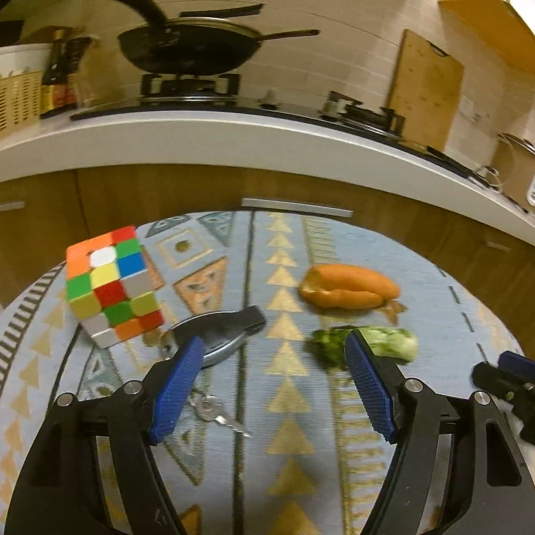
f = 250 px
The orange peel: how wide? Tell me briefly.
My estimate is 3.6 cm.
If you measured from the camera, would the white counter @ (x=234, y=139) or the patterned blue rug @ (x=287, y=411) be closer? Tell me briefly.
The patterned blue rug, by the look of it.
Which one is farther, camera-wise: the black-and-silver car key or the orange peel? Tell me briefly.
The orange peel is farther.
What is the depth value of the green vegetable scrap? Tell me briefly.
Looks like 16.5 cm.
